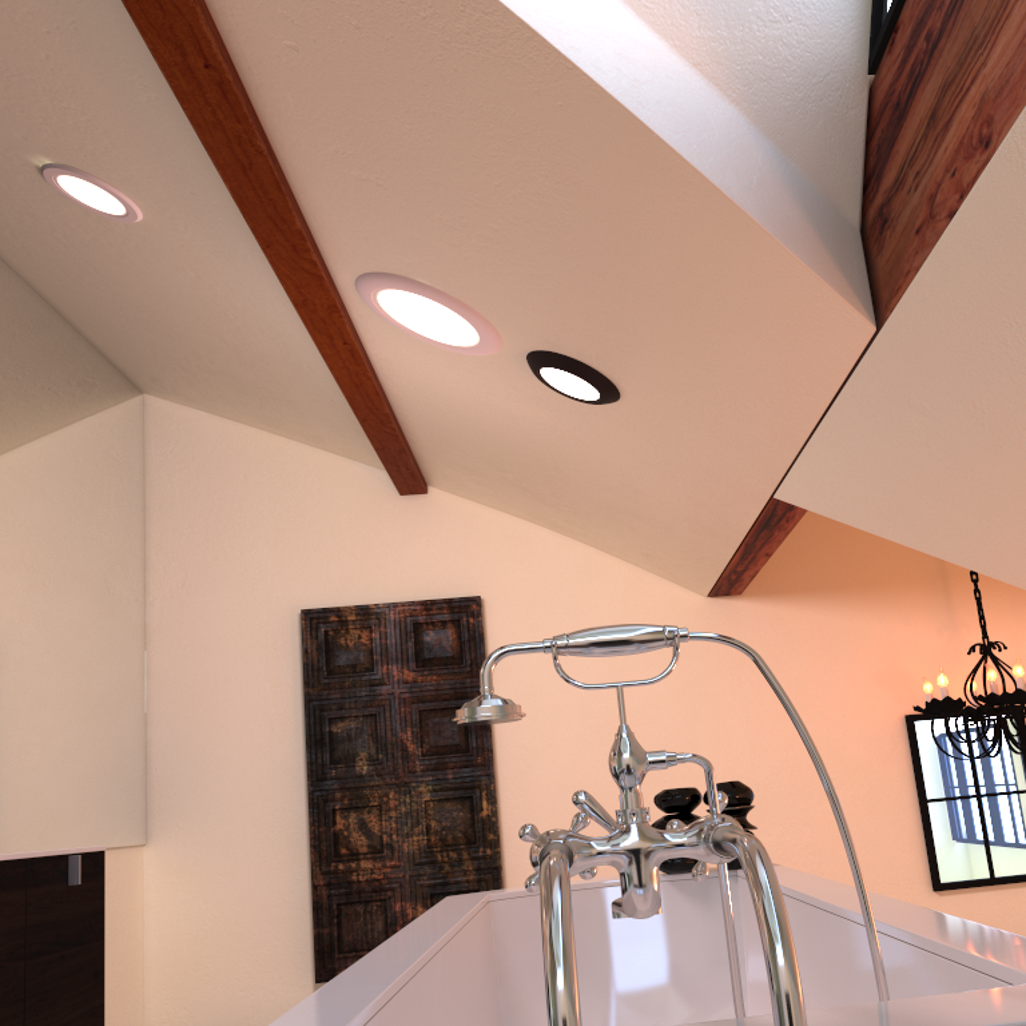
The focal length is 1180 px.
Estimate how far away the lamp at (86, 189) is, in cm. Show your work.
Opposite edges: (42, 165), (140, 220)
Real size ~ 25.7 cm
Size in the image = sqrt((140 - 42)**2 + (220 - 165)**2) = 112 px
Distance = focal length * real size / size in the image = 1180 * 25.7 / 112 = 270.8 cm
